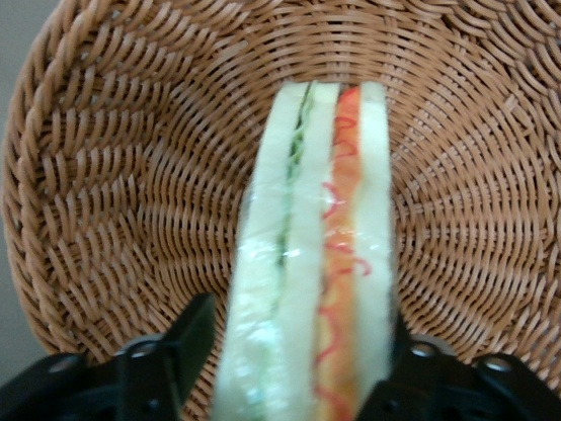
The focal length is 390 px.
[request] Which way and how far, horizontally and vertically, to line the fingers up with the basket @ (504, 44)? Use metres.
[reply] You'd go 0.09 m right and 0.11 m up.
[request] What is the forward (approach-axis) distance from the jaw tips to the basket? Use metres.
[reply] About 0.03 m along the axis.
